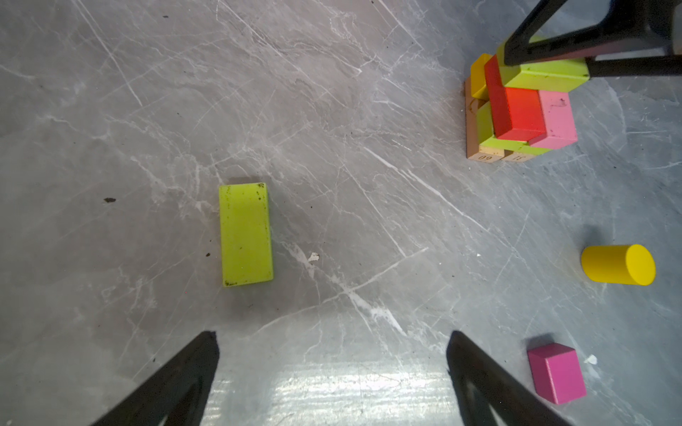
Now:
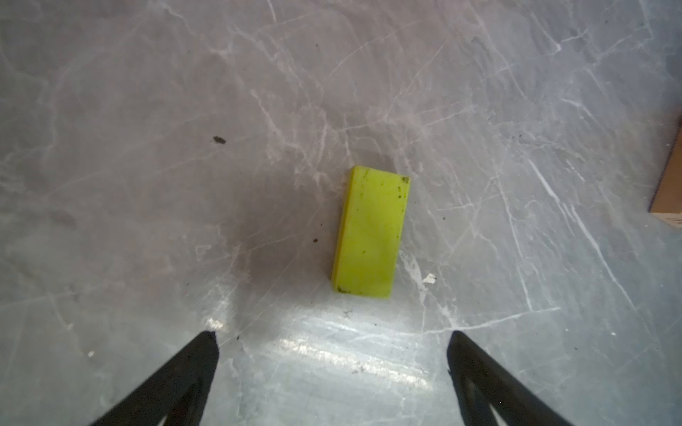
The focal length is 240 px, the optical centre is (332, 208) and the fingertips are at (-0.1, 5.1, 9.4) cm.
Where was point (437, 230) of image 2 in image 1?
[308, 217]
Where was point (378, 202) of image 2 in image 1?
[243, 207]
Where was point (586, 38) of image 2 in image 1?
[377, 60]
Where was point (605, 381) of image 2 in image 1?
[487, 294]
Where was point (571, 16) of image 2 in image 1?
[361, 50]
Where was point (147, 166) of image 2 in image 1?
[49, 237]
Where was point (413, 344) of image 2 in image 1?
[315, 315]
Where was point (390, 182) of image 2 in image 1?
[249, 190]
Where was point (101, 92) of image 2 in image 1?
[1, 191]
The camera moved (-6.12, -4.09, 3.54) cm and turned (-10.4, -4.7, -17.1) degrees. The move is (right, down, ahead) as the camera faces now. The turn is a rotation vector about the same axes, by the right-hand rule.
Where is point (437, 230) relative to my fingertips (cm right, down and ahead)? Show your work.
Same point in image 1: (308, 217)
Lens distortion: small
With the camera's turn undone = (308, 217) rotated by (10.4, 4.7, 17.1) degrees = (332, 169)
Parallax in x = 332 - 437 = -105 px
Pixels from centre = 332 - 332 = 0 px
Depth = (focal length * move right - pixels from centre * move ahead) / parallax = (240 * (-6.12) - 0 * 3.54) / (-105) = (-1468.8 - 0) / (-105) = -1468.8 / (-105) = 14.0 cm
Right of the camera = (x - centre x) * depth / focal length = (437 - 332) * 14.0 / 240 = 6.1 cm
Down from the camera = (y - centre y) * depth / focal length = (230 - 208) * 14.0 / 240 = 1.3 cm
From the fingertips = (right, down, depth) - fingertips = (6.1, 1.3, 14.0) - (-0.1, 5.1, 9.4) = (6.2, -3.8, 4.6) cm
Between the fingers? no
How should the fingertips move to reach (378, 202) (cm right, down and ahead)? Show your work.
Same point in image 1: (243, 207)
Lens distortion: small
With the camera's turn undone = (243, 207) rotated by (10.4, 4.7, 17.1) degrees = (273, 141)
Parallax in x = 273 - 378 = -105 px
Pixels from centre = 273 - 332 = -59 px
Depth = (focal length * move right - pixels from centre * move ahead) / parallax = (240 * (-6.12) - (-59) * 3.54) / (-105) = (-1468.8 - (-208.86)) / (-105) = -1259.94 / (-105) = 12.0 cm
Right of the camera = (x - centre x) * depth / focal length = (378 - 332) * 12.0 / 240 = 2.3 cm
Down from the camera = (y - centre y) * depth / focal length = (202 - 208) * 12.0 / 240 = -0.3 cm
From the fingertips = (right, down, depth) - fingertips = (2.3, -0.3, 12.0) - (-0.1, 5.1, 9.4) = (2.4, -5.4, 2.6) cm
Between the fingers? no
